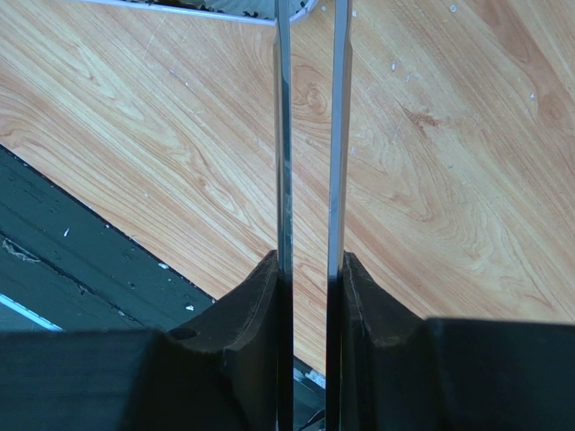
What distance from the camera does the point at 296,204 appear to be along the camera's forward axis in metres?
0.26

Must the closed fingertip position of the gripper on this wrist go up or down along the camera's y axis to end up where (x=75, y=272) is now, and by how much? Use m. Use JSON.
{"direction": "down", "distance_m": 0.027}

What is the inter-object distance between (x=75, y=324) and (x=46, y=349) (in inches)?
13.53

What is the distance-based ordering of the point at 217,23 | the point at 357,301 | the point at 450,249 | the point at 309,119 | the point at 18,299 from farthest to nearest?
the point at 18,299
the point at 450,249
the point at 309,119
the point at 217,23
the point at 357,301

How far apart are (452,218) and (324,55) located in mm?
136

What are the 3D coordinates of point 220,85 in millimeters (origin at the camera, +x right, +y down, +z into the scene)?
(-38, -76, 227)

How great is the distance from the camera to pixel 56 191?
27.2 cm

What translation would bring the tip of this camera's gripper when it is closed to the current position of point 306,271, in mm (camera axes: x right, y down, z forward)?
(7, 25, 140)

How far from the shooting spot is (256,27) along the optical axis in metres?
0.21

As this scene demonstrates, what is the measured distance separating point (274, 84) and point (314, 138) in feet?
0.13

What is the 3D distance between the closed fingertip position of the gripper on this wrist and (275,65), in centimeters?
12.4

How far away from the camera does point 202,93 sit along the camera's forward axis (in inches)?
9.06

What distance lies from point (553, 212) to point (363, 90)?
0.506ft

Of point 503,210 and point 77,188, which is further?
point 77,188

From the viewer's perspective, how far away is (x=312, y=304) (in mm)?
305

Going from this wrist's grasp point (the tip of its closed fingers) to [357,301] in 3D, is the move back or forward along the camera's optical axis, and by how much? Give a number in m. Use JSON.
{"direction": "back", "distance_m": 0.059}

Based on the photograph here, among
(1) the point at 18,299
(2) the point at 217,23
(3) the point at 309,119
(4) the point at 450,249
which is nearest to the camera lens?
(2) the point at 217,23

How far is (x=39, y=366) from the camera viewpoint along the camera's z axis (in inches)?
1.32

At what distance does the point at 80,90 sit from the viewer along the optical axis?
236mm

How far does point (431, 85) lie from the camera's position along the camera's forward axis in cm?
21.5

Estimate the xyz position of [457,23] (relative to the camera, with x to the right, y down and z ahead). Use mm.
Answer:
(90, -102, 198)

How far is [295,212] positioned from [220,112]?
0.08 metres

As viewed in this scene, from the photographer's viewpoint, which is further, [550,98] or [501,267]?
[501,267]

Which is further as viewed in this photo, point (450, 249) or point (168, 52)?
point (450, 249)

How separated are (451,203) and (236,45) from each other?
166 millimetres

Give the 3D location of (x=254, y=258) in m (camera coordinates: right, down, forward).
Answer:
(-0.024, 0.032, 0.288)

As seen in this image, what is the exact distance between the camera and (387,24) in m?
0.20
